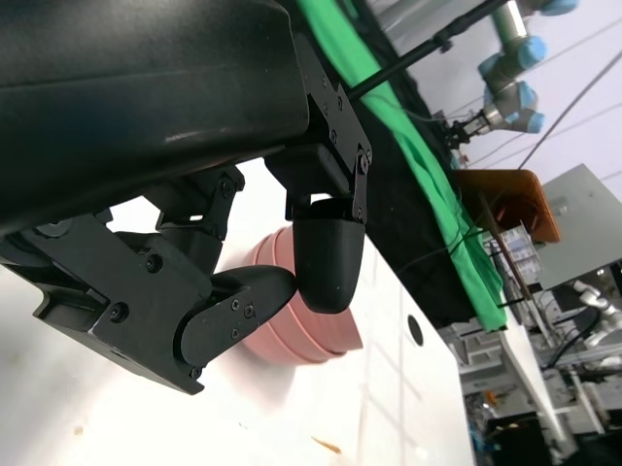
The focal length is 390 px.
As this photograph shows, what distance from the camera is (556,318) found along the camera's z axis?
10.318 feet

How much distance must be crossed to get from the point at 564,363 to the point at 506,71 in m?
2.483

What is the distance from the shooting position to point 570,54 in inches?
62.96

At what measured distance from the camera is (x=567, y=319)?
9.887 feet

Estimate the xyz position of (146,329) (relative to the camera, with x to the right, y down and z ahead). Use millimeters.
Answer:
(-37, 21, 84)

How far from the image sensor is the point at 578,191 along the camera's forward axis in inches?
64.54

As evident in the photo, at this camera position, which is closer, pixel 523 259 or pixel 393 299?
pixel 393 299

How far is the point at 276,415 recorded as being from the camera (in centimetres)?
32.4

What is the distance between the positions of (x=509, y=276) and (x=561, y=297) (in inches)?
85.86

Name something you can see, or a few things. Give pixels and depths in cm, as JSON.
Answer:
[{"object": "bowls", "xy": [301, 335], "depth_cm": 27.4}, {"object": "green cloth", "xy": [428, 166], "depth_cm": 91.7}]

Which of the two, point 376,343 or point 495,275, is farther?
point 495,275

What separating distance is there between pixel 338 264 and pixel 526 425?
230.5cm

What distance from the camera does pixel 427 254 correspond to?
3.335 ft

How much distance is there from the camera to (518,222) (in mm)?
1083

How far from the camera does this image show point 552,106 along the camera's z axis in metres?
1.712

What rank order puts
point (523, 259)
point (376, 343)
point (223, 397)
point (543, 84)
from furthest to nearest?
1. point (543, 84)
2. point (523, 259)
3. point (376, 343)
4. point (223, 397)

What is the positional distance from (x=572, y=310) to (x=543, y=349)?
1.442 feet

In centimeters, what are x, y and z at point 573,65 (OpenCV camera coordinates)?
(109.3, -71.3, 161.7)
